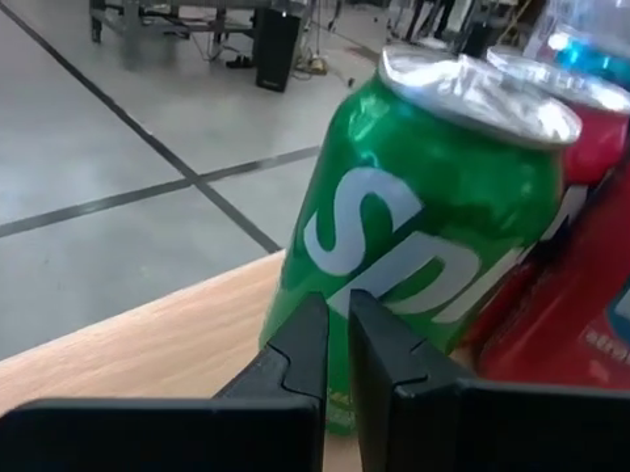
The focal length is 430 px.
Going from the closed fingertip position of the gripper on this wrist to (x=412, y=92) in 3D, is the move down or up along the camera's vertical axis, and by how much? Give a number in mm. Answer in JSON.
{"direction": "up", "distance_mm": 53}

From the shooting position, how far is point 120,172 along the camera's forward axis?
1.874 m

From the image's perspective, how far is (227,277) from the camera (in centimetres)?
20.4

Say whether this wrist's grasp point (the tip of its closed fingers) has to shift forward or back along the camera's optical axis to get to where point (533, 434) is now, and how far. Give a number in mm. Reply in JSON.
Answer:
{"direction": "back", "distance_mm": 73}

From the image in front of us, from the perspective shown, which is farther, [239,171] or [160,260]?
[239,171]

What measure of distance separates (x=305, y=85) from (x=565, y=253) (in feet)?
11.314

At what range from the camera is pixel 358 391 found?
83 mm

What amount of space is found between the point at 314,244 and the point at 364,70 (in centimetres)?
426.5

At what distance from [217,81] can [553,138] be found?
3.193m

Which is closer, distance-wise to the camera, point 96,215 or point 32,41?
point 96,215

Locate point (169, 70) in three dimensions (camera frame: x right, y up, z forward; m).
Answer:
(-1.032, 1.177, 2.956)

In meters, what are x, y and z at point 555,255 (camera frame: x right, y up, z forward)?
(0.088, -0.007, 0.161)

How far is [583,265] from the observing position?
14.8 cm

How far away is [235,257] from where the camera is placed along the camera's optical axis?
5.381ft

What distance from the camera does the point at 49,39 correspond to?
2851 mm

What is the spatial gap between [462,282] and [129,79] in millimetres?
3014

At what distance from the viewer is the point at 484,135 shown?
0.098 meters

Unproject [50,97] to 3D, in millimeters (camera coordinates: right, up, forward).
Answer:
(-1442, 755, 2222)

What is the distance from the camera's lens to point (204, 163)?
212.9cm

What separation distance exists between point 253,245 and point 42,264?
0.754 m

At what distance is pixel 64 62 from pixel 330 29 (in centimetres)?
292.9

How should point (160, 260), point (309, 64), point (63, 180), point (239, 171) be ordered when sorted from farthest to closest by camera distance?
1. point (309, 64)
2. point (239, 171)
3. point (63, 180)
4. point (160, 260)

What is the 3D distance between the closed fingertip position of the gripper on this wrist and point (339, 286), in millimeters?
12

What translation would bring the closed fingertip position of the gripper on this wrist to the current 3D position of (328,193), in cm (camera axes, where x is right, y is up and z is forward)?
(0.0, 3.1, 0.5)

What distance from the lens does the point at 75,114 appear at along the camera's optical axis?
215.9 centimetres

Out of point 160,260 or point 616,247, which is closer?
point 616,247

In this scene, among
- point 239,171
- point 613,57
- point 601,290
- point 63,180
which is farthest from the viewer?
point 239,171
